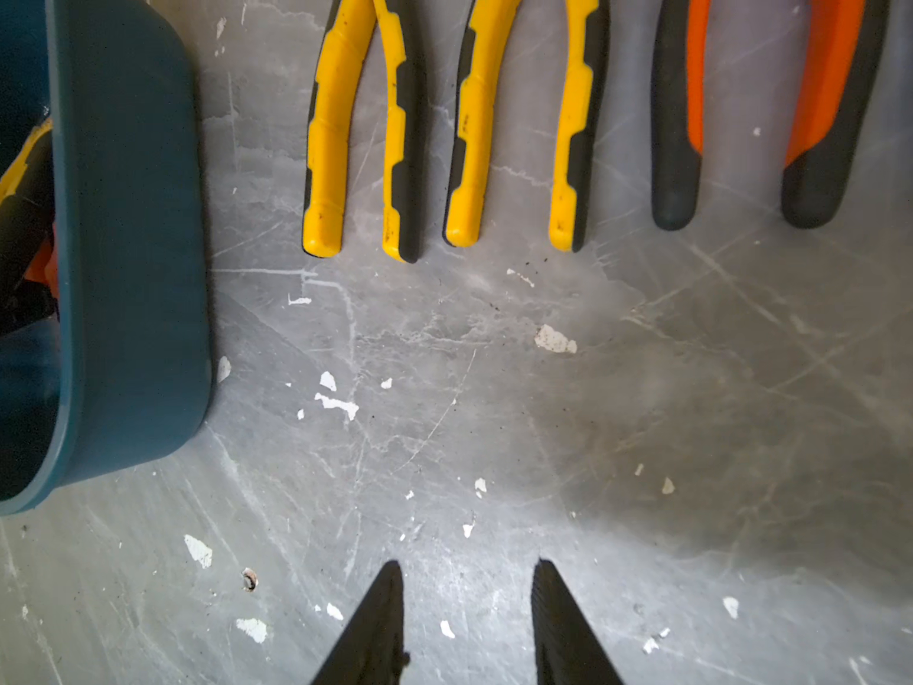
Relative to the dark teal storage box @ [78, 400], the gripper is on the right.
If the robot picked up the dark teal storage box @ [78, 400], it would carry it to the pliers @ [838, 97] by moving it to the right in the frame.
Along the image's vertical axis, the dark teal storage box @ [78, 400] is displaced from the pliers @ [838, 97] in this direction: down.
